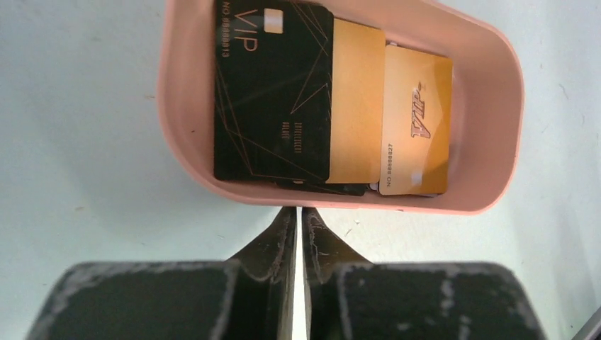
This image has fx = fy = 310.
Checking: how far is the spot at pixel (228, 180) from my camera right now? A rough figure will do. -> 142 mm.
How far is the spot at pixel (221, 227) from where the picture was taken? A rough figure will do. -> 151 mm.
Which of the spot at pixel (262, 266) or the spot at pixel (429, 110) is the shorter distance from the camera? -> The spot at pixel (262, 266).
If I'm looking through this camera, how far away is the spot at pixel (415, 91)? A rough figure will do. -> 179 mm.
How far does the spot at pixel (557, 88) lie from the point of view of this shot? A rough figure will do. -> 259 mm.
